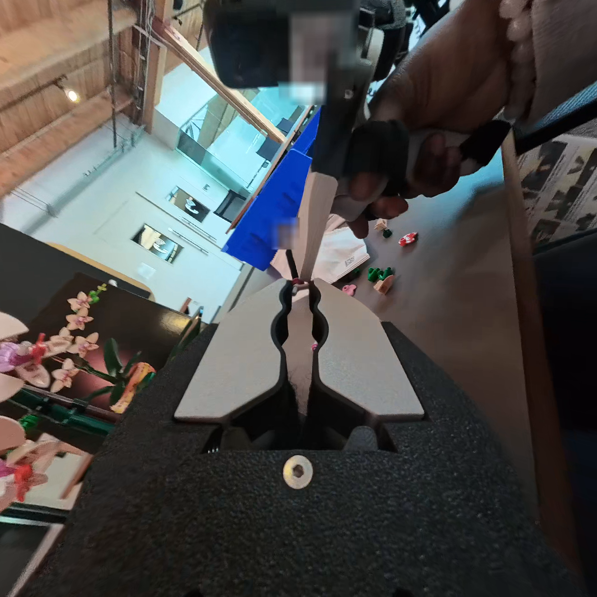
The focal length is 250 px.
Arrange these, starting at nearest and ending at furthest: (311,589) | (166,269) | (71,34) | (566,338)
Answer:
(311,589) < (566,338) < (71,34) < (166,269)

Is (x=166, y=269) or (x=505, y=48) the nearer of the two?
(x=505, y=48)

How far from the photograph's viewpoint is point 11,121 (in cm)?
305.4

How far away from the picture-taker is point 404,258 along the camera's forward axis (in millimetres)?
200

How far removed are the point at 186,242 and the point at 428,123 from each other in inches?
214.06

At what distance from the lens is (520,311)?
115 mm

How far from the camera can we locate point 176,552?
4.0 cm

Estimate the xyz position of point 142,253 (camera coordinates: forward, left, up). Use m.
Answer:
(4.486, 2.793, 0.805)

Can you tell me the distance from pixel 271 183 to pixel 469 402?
0.379 meters

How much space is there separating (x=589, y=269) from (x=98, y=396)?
515 millimetres

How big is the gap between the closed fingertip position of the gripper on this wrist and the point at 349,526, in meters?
0.112

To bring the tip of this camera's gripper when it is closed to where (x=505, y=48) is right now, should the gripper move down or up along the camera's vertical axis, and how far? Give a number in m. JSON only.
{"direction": "up", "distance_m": 0.117}

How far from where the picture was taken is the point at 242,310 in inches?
4.00

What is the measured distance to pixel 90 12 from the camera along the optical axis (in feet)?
9.906

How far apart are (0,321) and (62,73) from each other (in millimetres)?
5204

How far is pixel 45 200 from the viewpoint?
12.208 ft

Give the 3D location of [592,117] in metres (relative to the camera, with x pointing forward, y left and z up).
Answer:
(0.219, -0.257, 0.159)

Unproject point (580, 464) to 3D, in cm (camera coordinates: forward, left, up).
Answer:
(15.5, -17.4, -10.2)

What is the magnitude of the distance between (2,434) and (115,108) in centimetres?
592.5

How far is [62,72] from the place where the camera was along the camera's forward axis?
326.3 cm

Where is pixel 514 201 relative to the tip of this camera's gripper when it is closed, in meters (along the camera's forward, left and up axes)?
(0.015, -0.137, 0.053)

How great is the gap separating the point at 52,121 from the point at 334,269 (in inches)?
214.54

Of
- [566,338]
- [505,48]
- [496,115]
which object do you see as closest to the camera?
[505,48]

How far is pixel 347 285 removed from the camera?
0.249 metres

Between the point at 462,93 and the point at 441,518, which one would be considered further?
the point at 462,93

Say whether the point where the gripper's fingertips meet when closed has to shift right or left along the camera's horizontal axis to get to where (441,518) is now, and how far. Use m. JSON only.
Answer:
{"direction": "right", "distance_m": 0.025}
